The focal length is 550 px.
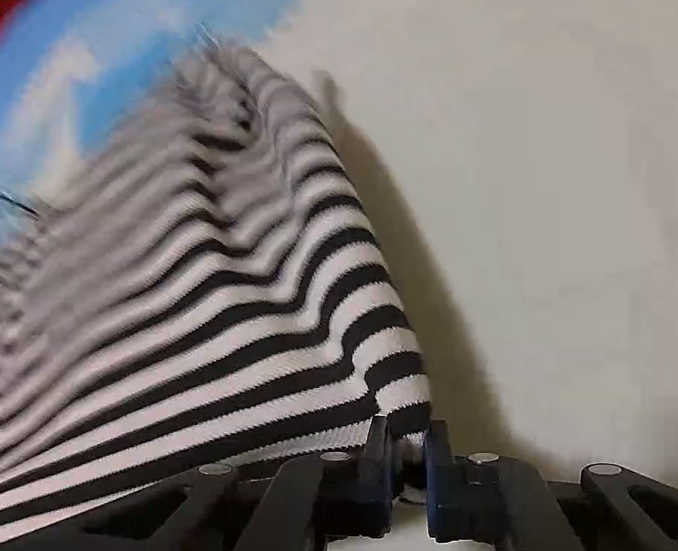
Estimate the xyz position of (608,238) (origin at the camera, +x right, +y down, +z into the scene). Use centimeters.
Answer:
(10.5, -1.5, 19.7)

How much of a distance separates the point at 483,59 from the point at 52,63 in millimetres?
542

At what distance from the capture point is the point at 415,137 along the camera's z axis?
25.9 cm

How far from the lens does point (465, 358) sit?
0.690ft

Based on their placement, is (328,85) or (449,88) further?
(328,85)

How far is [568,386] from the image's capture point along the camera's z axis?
0.611 feet

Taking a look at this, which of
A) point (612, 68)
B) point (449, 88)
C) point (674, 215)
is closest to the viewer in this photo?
point (674, 215)

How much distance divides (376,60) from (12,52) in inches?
28.16

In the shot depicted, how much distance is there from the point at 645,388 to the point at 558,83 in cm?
14.4

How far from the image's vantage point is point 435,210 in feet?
0.79

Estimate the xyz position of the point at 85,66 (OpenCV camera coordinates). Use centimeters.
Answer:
(-27.0, -21.7, 50.3)

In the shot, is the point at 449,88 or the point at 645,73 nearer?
the point at 645,73

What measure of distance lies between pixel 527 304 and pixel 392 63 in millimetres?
156

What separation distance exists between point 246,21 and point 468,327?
0.945 feet

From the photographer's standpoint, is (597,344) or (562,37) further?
(562,37)

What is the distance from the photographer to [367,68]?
0.29 meters

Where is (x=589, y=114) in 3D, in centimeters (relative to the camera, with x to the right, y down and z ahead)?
(10.8, -7.3, 21.8)

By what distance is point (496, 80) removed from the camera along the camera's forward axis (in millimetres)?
248

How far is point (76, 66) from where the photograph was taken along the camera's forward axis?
0.52 m

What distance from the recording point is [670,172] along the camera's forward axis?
19.2cm

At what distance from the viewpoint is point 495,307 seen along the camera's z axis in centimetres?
21.1

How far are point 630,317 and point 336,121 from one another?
0.18 metres

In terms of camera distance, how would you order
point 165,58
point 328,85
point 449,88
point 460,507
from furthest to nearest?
point 165,58
point 328,85
point 449,88
point 460,507
